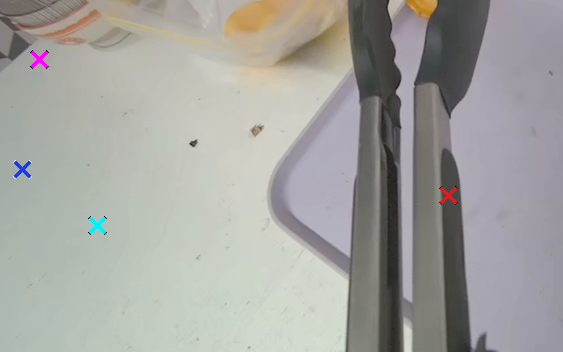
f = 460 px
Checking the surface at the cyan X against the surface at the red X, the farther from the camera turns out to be the surface at the cyan X.
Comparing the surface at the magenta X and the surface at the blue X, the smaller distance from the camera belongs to the surface at the blue X.
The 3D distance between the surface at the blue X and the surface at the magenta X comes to 5 inches.
